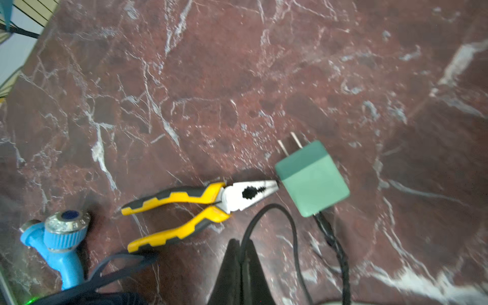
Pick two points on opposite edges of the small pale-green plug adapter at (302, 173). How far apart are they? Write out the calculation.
Actual size ≈ 4.0 cm
Opposite edges: (284, 184), (331, 158)
Size in pixels = √((331 − 284)² + (184 − 158)²) = 54 px
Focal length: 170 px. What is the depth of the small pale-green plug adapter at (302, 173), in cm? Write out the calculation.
Depth = focal length × actual size / size in pixels = 170 × 4.0 / 54 = 12.6 cm
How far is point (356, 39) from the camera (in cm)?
15.4
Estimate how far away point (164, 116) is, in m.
0.204
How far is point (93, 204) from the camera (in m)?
0.224
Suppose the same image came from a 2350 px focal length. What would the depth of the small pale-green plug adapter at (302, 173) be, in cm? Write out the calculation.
Depth = focal length × actual size / size in pixels = 2350 × 4.0 / 54 = 174.1 cm
